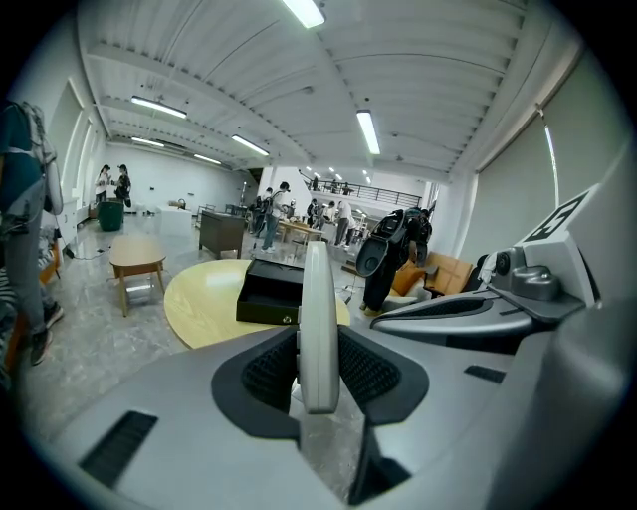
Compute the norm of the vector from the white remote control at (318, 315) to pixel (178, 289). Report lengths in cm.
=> 50 cm
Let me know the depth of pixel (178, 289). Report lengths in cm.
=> 36 cm
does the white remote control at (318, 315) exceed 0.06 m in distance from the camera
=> yep
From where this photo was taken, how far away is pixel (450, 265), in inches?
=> 83 in
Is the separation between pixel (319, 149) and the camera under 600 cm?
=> yep
